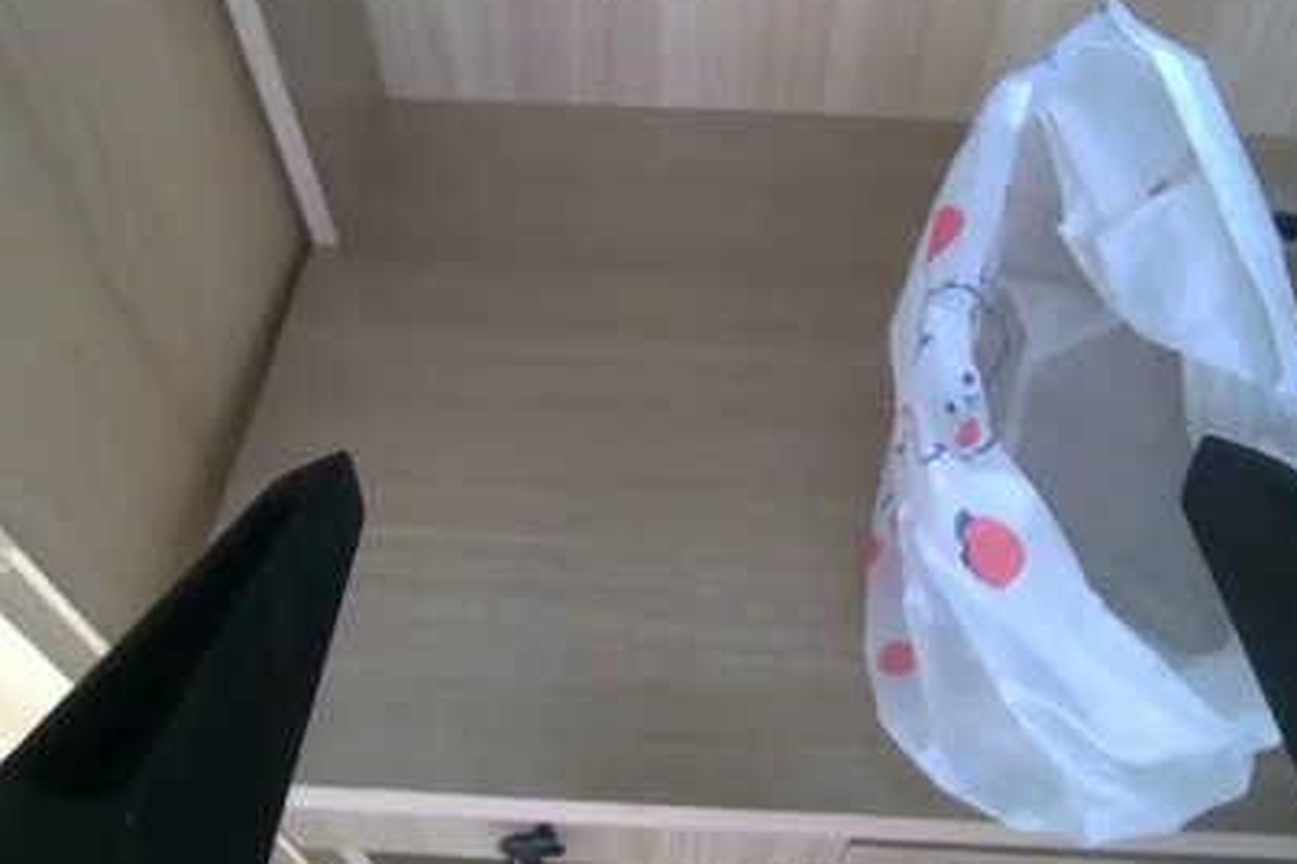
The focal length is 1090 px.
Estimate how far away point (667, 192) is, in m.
0.671
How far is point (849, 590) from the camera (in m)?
0.515
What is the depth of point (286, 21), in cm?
54.9
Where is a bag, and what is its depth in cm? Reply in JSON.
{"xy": [1078, 480], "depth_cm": 54.6}
